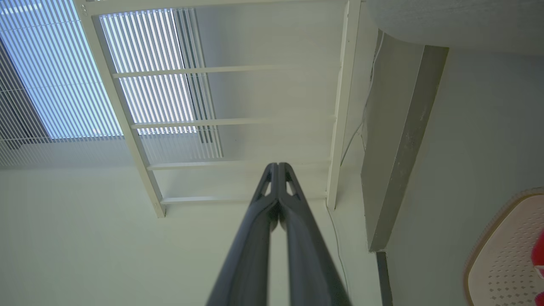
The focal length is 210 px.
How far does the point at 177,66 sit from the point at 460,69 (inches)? 34.4 in
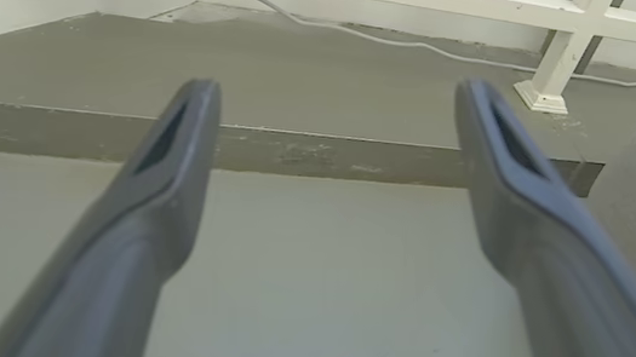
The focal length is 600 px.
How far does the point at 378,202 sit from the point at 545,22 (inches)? 14.3 in
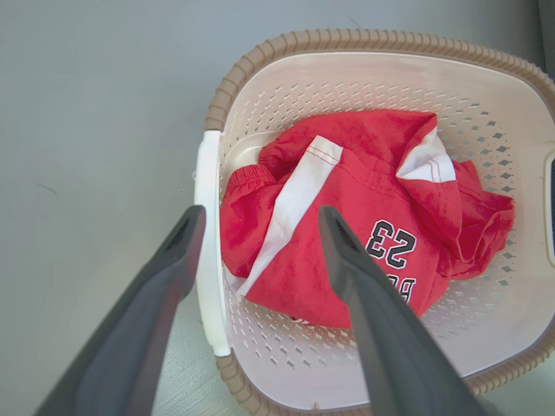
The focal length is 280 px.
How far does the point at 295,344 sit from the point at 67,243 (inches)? 8.5 in
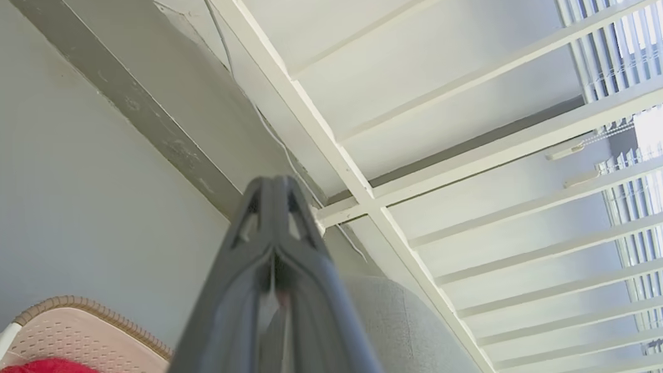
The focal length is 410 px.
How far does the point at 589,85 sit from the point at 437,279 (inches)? 23.7 in
